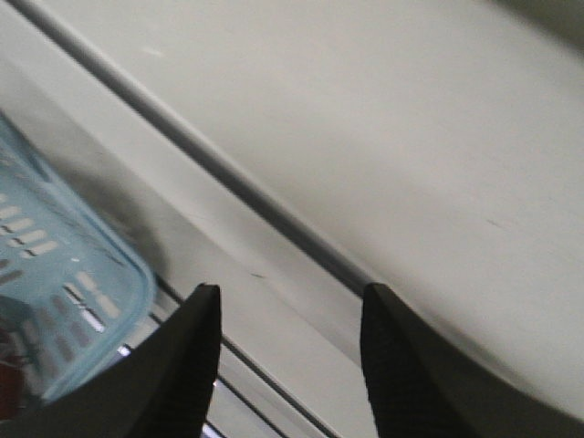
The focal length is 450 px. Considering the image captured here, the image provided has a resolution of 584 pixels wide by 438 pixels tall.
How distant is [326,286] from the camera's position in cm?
16.5

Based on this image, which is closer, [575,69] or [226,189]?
[226,189]

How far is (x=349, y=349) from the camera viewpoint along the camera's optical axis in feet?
0.57

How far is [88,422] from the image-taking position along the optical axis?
0.06m

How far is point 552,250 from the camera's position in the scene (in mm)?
184

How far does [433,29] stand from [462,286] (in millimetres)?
144

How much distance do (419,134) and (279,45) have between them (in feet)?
0.26

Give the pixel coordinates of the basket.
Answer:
(54,274)

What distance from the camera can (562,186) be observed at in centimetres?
20.2

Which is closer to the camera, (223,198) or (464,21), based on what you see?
(223,198)

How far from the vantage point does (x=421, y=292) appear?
6.58 inches

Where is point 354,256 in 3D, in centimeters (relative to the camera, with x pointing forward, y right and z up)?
(16.9, 2.3, -2.0)

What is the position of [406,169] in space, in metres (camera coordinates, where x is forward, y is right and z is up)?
(0.193, 0.049, 0.015)

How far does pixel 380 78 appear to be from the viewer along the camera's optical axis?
0.711 ft

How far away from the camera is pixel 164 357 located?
81 millimetres

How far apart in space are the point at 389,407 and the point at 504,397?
0.03 m

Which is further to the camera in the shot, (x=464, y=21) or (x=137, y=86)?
(x=464, y=21)

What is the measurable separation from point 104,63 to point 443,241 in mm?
158
